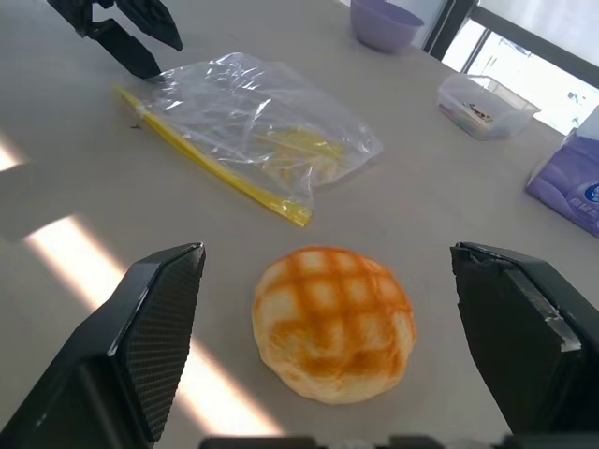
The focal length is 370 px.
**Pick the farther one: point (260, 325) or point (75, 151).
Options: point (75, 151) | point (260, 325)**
point (75, 151)

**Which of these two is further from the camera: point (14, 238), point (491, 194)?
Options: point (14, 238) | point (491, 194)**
point (491, 194)

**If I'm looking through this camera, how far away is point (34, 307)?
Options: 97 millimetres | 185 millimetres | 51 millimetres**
185 millimetres

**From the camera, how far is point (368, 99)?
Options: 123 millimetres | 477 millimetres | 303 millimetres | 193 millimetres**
477 millimetres

